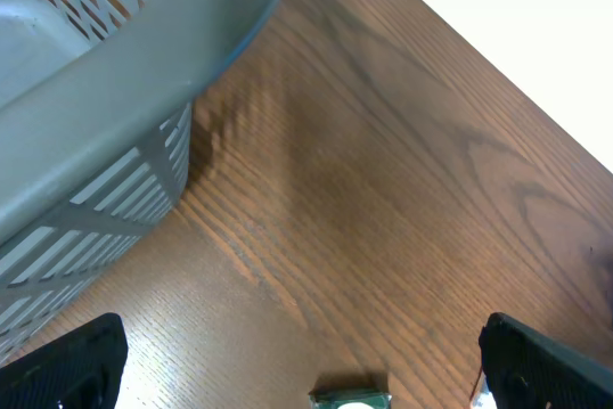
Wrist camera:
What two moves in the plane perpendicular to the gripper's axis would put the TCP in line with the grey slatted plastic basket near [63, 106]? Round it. To line the gripper up with the grey slatted plastic basket near [63, 106] in its own frame, it should move 5 cm to the left and 6 cm up.
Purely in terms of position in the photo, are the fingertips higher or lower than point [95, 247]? The fingertips are lower in the photo.
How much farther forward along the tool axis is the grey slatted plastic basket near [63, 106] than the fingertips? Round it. To be level with the grey slatted plastic basket near [63, 106], the gripper must still advance 1 cm.
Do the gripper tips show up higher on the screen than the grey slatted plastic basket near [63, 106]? No.
